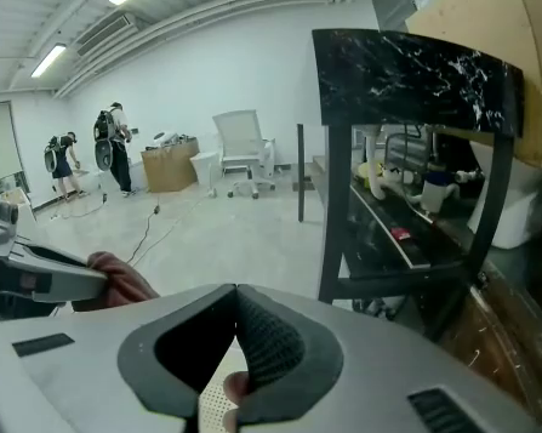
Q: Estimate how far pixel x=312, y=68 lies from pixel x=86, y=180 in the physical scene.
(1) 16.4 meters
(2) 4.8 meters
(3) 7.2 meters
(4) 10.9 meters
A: 2
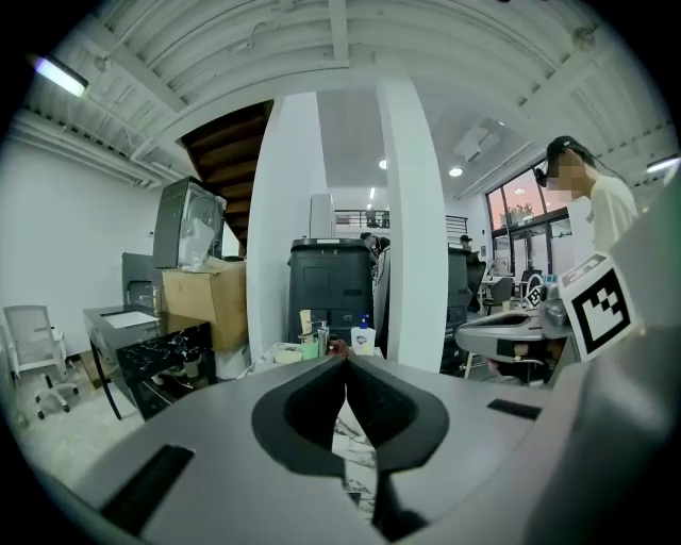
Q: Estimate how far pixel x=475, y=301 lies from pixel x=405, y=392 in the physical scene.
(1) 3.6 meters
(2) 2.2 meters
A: 2
